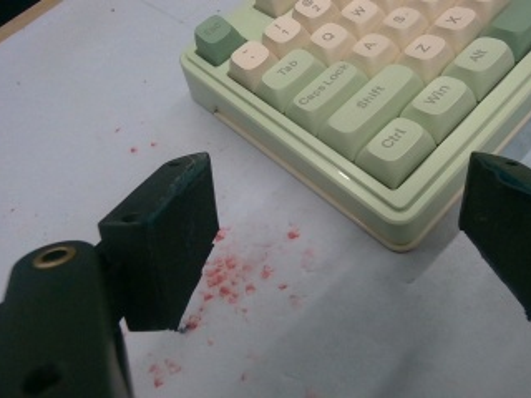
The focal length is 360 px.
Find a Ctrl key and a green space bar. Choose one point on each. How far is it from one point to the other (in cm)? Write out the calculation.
Ctrl key: at (402, 145), depth ≈ 11.7 cm
Green space bar: at (528, 17), depth ≈ 13.4 cm
Difference in the image plane ≈ 7.2 cm
Depth difference = 13.4 − 11.7 = 1.7 cm
Straight-line distance = √(difference in the image plane² + depth difference²) = √(7.2² + 1.7²) = 7.4 cm
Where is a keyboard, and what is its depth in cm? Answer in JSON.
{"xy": [375, 87], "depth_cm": 13.2}
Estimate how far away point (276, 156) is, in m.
0.160
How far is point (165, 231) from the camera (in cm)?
7.7
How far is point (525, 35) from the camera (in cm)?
13.1
